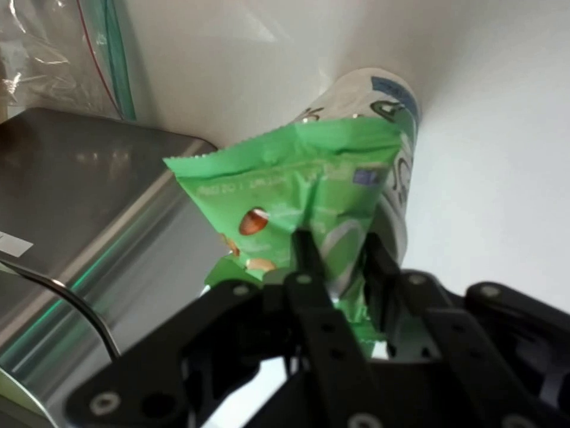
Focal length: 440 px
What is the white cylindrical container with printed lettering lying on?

A white surface.

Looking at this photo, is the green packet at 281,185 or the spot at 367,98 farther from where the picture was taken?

the spot at 367,98

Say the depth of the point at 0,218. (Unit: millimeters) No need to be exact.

About 277 mm from the camera.

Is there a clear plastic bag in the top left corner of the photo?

Yes, a clear plastic bag is in the top left corner.

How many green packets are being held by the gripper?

Just one.

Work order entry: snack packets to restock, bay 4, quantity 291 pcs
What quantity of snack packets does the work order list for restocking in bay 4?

The work order lists 291 pcs.

